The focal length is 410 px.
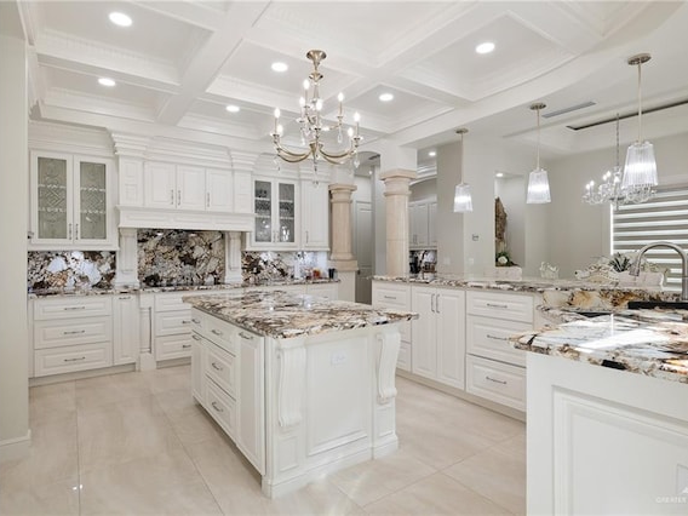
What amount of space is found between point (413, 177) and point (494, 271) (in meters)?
1.49

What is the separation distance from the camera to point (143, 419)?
3.04 metres

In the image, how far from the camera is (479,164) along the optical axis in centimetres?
515

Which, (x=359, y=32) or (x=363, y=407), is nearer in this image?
(x=363, y=407)

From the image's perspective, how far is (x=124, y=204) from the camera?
4.40 meters

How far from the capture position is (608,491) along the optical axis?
111 centimetres

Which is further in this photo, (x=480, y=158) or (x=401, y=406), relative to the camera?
(x=480, y=158)

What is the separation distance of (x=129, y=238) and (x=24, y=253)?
2237 millimetres

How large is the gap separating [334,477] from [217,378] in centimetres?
99

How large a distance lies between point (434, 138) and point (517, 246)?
2475 mm

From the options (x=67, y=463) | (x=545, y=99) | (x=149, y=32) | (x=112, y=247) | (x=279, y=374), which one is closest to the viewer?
(x=279, y=374)

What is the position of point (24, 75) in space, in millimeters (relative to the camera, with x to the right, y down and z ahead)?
(-1941, -1109, 2479)

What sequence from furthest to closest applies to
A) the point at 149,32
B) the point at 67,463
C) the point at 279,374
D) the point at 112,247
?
the point at 112,247, the point at 149,32, the point at 67,463, the point at 279,374

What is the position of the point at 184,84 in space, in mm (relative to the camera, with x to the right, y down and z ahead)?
(-1353, -1476, 3482)

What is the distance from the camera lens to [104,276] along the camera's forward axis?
4.71 meters

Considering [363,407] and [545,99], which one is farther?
[545,99]

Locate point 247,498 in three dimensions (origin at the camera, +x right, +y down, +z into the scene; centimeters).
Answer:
(-48, 120, 206)

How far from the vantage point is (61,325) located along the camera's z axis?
3.97 metres

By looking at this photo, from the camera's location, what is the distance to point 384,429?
8.24 feet

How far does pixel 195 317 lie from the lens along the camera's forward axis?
3118 mm

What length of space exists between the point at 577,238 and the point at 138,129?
5.99 m

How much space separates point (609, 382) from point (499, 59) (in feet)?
10.1

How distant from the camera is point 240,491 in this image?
6.96 feet
